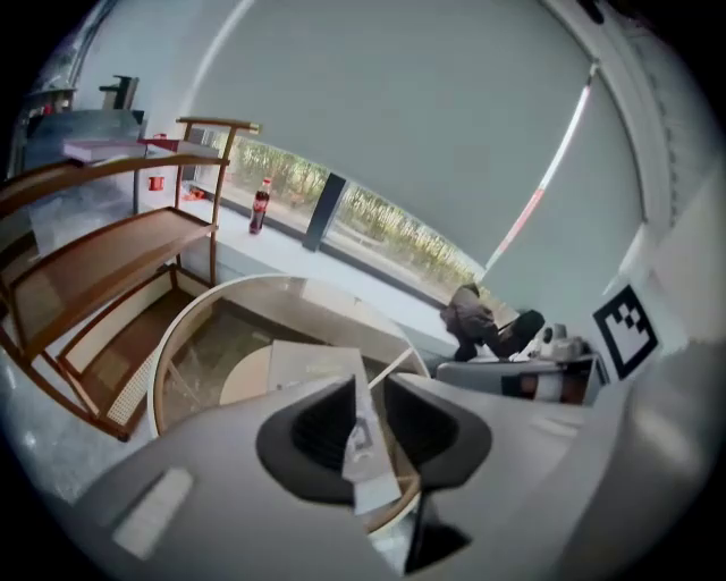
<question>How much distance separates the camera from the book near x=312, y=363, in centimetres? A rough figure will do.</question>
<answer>About 27 centimetres</answer>
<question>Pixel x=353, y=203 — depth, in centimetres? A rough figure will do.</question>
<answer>About 79 centimetres</answer>
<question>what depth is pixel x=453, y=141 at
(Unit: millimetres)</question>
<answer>About 495 millimetres</answer>
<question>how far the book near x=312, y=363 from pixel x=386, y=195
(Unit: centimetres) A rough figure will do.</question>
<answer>About 63 centimetres</answer>
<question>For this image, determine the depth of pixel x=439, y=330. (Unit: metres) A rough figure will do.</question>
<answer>About 0.82 metres</answer>
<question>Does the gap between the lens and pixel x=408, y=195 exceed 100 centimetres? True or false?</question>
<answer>False</answer>
